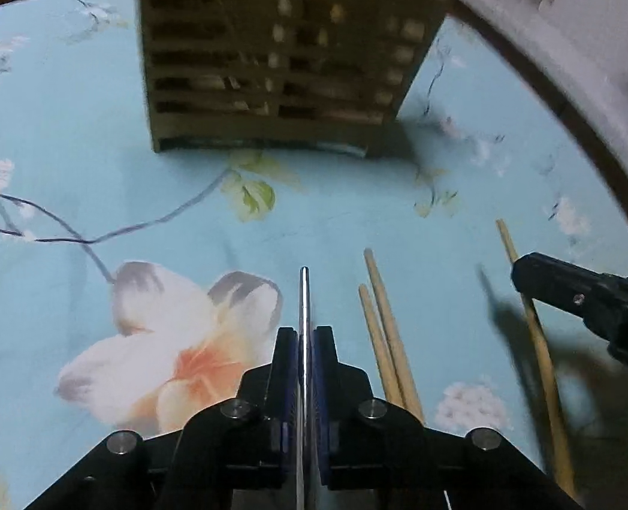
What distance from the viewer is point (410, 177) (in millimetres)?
231

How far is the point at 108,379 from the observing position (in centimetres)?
12.7

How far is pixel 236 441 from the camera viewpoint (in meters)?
0.068

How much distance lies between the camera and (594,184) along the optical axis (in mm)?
320

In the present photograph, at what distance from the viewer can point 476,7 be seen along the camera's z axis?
0.482m

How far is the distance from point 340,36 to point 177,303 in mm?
145

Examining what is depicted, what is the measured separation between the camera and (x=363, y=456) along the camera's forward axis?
6.3 centimetres

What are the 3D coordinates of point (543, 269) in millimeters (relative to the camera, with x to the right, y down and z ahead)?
(108, 8, 150)

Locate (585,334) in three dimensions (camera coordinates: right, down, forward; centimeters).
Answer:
(19.0, 5.6, 20.3)

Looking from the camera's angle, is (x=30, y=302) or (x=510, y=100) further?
(x=510, y=100)

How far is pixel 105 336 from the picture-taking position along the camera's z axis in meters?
0.135

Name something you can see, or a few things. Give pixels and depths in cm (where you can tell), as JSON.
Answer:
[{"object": "slatted holder", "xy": [281, 59], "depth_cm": 16.2}, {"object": "thin metal rod", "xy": [304, 305]}]

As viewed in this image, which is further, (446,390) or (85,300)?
(446,390)

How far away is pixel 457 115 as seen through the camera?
294 millimetres

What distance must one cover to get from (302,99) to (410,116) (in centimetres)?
12.0

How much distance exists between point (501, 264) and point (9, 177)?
0.997 ft

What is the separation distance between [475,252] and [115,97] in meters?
0.255

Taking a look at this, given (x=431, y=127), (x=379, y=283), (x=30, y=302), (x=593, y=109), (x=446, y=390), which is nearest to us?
(x=30, y=302)
